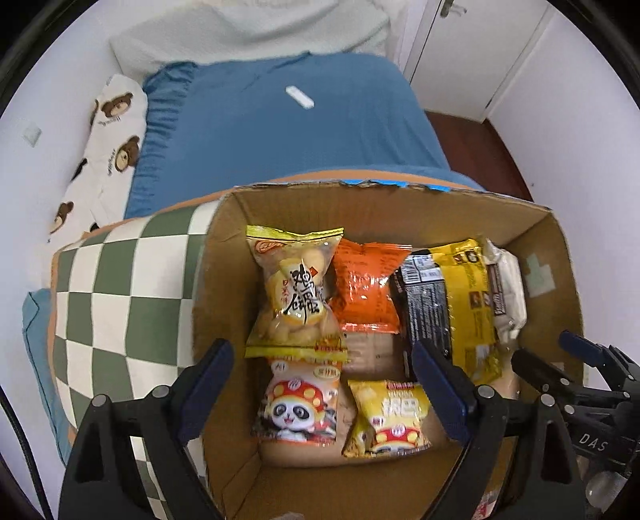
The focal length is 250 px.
The black packet located at 426,304 lies at roughly 22 centimetres from the camera.
The distance from the camera to the big yellow bag located at 474,304 is 21 centimetres.
Relative to the camera, point 297,249 sits at a depth of 20 centimetres.
The camera is separated from the yellow biscuit bag located at 293,287 by 19 centimetres.
